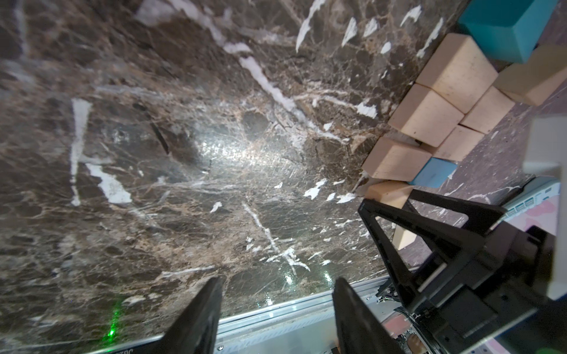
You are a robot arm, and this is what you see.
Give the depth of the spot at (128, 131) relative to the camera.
About 9.2 centimetres.

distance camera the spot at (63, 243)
About 11.3 centimetres.

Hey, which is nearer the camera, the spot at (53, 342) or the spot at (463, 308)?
The spot at (463, 308).

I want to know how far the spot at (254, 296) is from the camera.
About 24.6 centimetres.

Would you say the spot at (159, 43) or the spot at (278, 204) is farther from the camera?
The spot at (278, 204).

